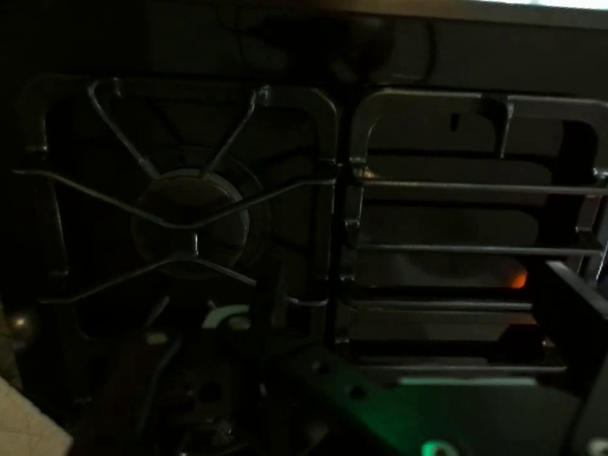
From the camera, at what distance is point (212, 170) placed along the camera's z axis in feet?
1.10

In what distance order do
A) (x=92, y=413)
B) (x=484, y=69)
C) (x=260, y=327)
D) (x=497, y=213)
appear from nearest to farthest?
(x=92, y=413)
(x=260, y=327)
(x=484, y=69)
(x=497, y=213)

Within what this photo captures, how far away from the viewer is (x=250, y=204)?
0.34 metres

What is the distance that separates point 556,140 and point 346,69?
0.18 meters

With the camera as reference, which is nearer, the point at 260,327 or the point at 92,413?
the point at 92,413

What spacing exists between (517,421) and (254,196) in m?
0.27

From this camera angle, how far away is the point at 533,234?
39.8 cm

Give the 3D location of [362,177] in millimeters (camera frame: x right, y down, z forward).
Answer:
(45, -39, 356)

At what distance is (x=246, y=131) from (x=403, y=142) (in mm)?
123

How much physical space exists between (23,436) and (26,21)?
1.281 feet

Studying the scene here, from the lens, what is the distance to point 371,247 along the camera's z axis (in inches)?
15.37

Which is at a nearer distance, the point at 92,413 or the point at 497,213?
the point at 92,413

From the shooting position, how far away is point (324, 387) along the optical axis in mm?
86

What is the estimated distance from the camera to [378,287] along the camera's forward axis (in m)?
0.41

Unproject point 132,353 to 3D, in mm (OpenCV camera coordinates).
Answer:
(-38, 28, 104)

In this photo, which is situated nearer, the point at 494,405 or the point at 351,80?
the point at 494,405

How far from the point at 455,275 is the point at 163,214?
9.98 inches

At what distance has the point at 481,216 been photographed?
15.42 inches

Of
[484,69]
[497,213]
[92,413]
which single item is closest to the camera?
[92,413]

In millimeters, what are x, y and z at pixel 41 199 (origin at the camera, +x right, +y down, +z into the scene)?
(-195, -21, 353)

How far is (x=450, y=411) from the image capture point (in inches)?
3.40

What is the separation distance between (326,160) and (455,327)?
7.77 inches

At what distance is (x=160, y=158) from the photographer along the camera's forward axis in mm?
363
